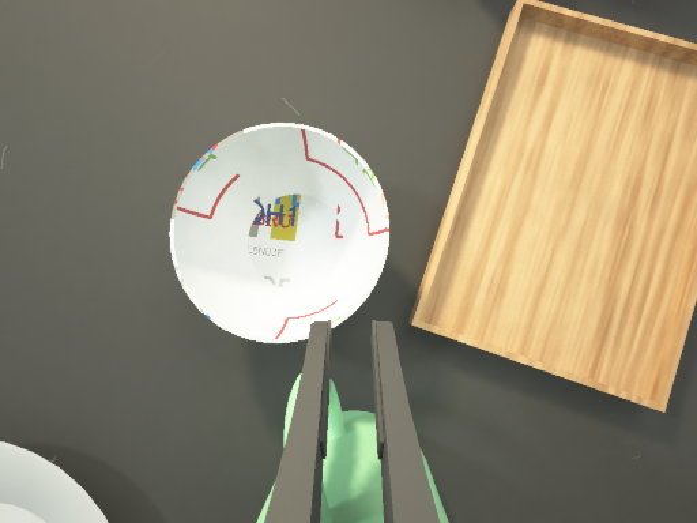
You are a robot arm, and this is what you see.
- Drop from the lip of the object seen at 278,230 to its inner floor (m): 0.037 m
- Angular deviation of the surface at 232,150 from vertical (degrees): 18 deg
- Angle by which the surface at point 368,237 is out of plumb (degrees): 30 deg
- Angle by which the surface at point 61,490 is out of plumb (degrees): 72 deg
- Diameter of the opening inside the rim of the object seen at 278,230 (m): 0.095 m
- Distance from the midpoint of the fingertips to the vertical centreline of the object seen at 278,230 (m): 0.051 m
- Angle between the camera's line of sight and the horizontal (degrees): 85 deg
